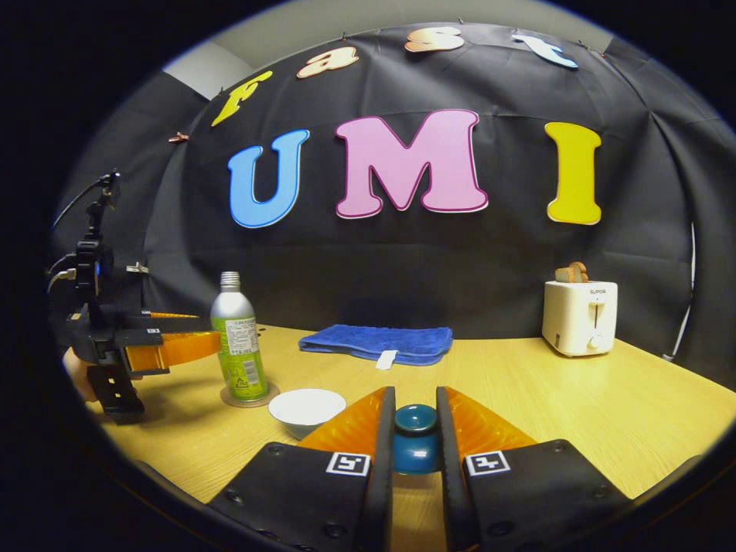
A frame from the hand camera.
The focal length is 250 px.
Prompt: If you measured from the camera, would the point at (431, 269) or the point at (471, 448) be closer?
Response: the point at (471, 448)

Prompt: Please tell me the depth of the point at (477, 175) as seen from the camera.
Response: 487 millimeters

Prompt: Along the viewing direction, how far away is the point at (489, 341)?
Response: 551 millimeters

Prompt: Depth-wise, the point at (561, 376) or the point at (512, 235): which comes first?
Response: the point at (561, 376)

